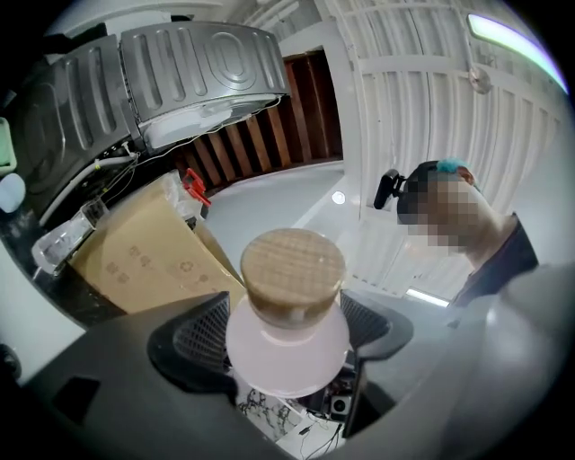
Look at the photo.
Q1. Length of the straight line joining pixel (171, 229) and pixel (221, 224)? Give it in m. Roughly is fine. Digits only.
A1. 1.1

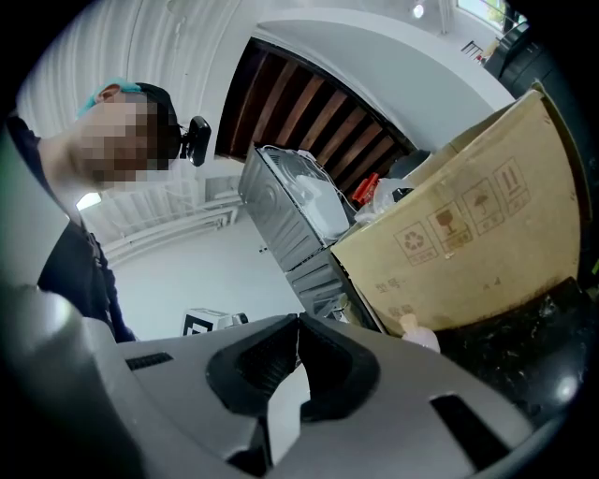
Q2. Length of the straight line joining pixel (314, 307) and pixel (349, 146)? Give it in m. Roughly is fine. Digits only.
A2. 1.9

